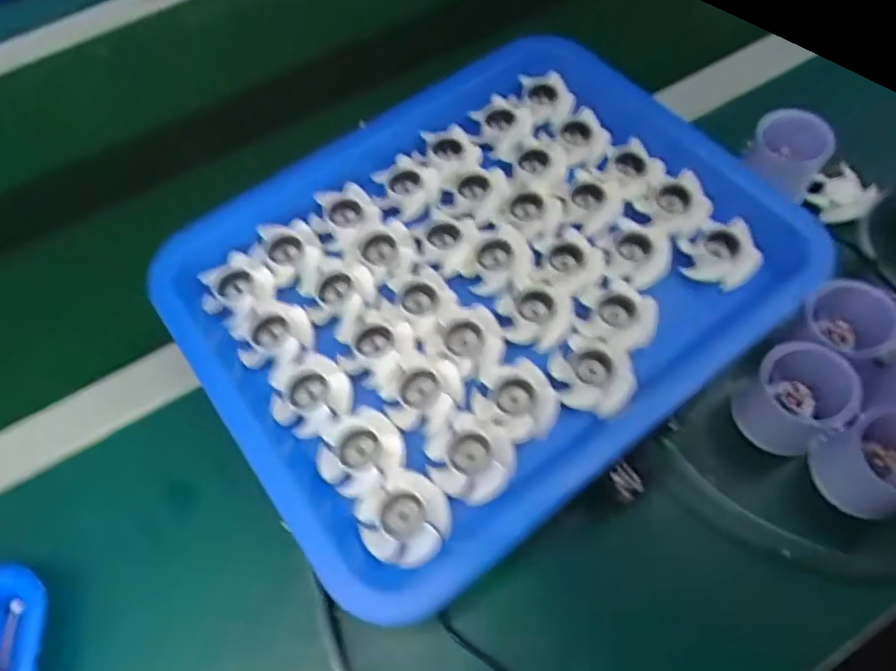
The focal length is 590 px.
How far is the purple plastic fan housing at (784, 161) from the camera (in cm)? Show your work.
Edge pixels: (815, 113), (768, 183)
Real size ~ 6.3 cm
Size in pixels = sqrt((815 - 768)**2 + (183 - 113)**2) = 84 px
Distance = focal length * real size / size in pixels = 590 * 6.3 / 84 = 44.2 cm
